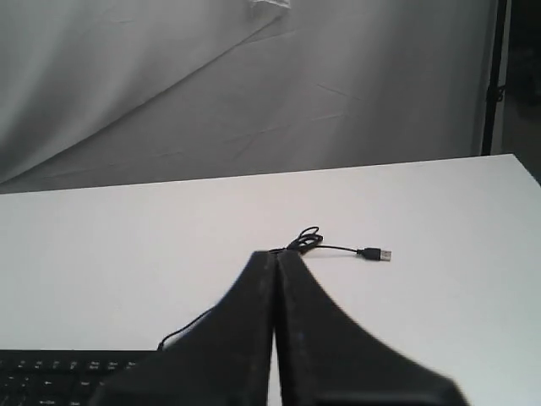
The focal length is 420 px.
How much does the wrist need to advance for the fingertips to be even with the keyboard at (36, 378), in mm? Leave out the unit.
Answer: 216
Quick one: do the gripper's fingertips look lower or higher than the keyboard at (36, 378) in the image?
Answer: higher
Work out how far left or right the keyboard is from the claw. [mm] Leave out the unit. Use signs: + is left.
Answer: +223
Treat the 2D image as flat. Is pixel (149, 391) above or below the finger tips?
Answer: below
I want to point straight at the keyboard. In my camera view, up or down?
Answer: down
